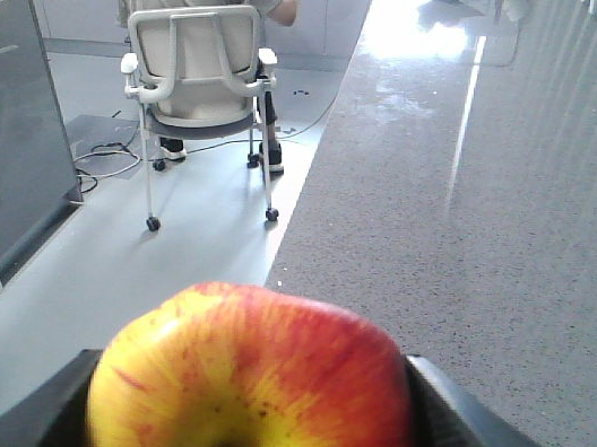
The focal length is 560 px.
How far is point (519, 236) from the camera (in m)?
0.828
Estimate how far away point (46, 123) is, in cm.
222.9
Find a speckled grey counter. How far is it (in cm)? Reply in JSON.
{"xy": [483, 203], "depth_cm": 90.3}
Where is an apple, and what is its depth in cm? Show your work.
Pixel: (251, 419)
Edge pixels: (87, 412), (409, 412)
Size in pixels = 409 - 87 = 322 px
True size: about 5.8 cm
Distance from the camera = focal length * true size / size in pixels = 560 * 5.8 / 322 = 10.1 cm
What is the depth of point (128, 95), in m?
2.066
